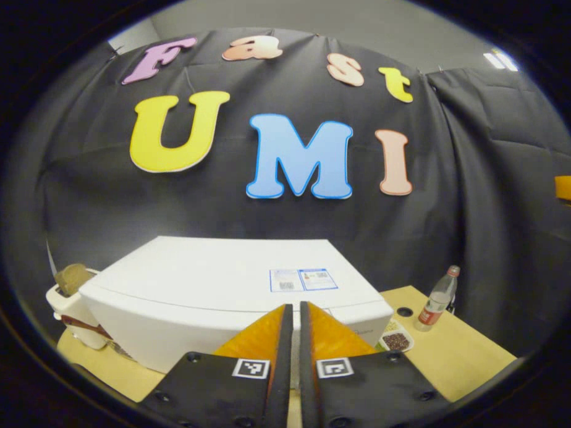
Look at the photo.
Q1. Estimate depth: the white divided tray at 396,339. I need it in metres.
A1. 0.359 m

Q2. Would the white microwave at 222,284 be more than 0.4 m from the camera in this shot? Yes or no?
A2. No

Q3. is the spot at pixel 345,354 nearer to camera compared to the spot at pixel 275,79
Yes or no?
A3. Yes

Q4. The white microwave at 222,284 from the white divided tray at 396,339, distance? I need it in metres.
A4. 0.479 m

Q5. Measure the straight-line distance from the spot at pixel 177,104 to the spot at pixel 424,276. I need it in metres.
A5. 1.293 m

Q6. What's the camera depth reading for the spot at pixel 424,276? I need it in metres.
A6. 0.721 m

